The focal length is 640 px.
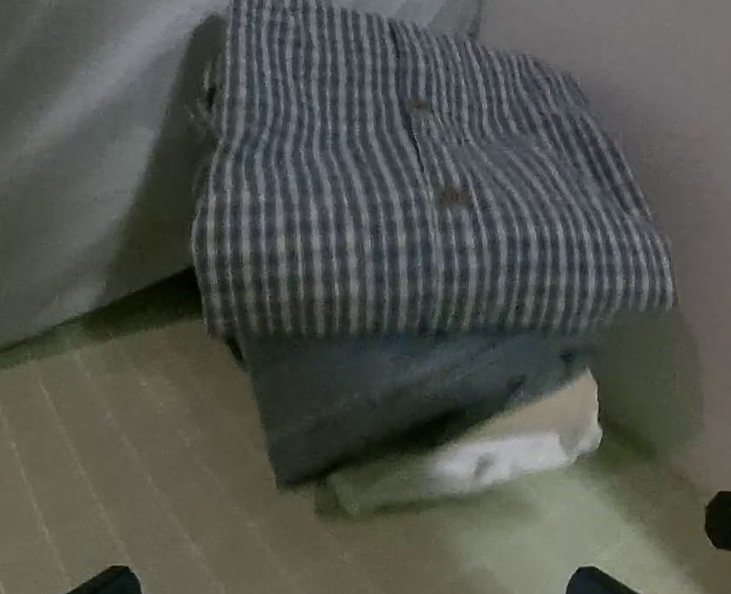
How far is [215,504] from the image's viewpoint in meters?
0.345

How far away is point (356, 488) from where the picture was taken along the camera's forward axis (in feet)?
1.131

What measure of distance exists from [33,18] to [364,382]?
0.297 meters

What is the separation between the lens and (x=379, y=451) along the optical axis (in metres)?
0.354

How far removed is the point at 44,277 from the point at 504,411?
0.328 m

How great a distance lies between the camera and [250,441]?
0.400 m

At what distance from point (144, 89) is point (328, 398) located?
0.240 m

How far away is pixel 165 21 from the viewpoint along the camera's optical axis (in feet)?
1.248

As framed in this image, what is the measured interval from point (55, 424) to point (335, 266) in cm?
22.0

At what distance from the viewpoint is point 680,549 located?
357mm

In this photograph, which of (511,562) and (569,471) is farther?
(569,471)

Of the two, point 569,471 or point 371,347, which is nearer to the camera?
point 371,347

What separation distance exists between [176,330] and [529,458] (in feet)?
0.975

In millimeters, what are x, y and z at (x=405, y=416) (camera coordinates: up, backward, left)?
(-63, -335, -21)

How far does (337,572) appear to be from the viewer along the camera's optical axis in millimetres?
315

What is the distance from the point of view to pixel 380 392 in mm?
325

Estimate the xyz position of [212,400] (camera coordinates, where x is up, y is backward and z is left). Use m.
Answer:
(-0.070, -0.433, 0.106)

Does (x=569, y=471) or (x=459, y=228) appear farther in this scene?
(x=569, y=471)

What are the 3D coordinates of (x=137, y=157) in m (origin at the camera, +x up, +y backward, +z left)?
(0.100, -0.417, 0.154)

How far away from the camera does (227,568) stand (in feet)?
1.001

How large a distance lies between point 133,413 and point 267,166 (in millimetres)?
190
